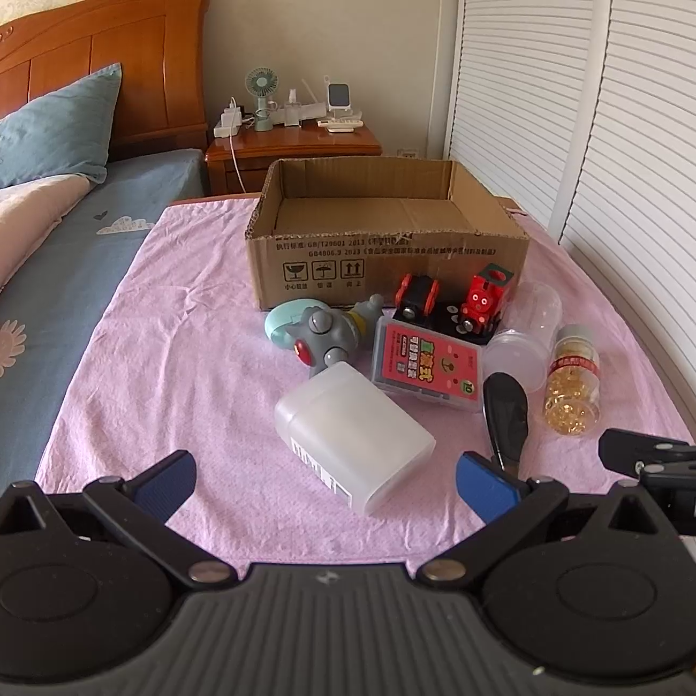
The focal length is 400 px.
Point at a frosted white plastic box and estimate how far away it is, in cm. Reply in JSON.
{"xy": [341, 426], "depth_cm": 22.9}
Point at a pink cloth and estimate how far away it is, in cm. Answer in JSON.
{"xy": [181, 365], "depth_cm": 31.9}
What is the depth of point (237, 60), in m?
1.02
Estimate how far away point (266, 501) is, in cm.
23.6
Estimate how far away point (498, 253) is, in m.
0.32
